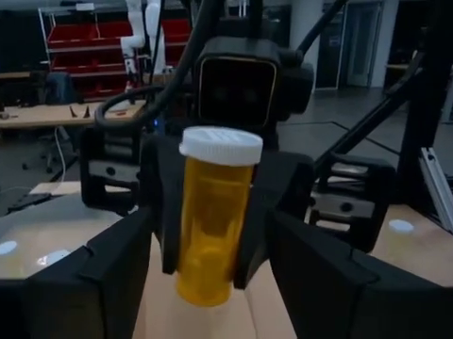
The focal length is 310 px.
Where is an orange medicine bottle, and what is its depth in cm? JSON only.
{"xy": [220, 150], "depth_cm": 8.9}
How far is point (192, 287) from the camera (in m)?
0.108
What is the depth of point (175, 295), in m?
0.372
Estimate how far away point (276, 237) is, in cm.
9.5
